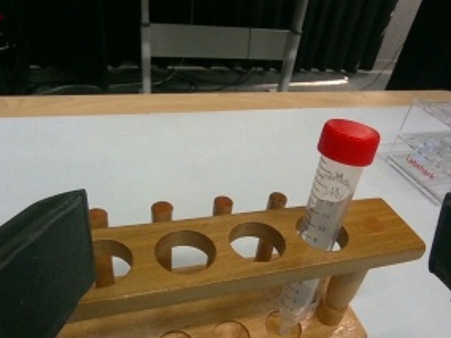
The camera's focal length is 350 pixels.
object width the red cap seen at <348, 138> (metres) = 0.020
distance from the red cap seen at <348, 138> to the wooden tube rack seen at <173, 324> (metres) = 0.129
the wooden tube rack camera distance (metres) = 0.182
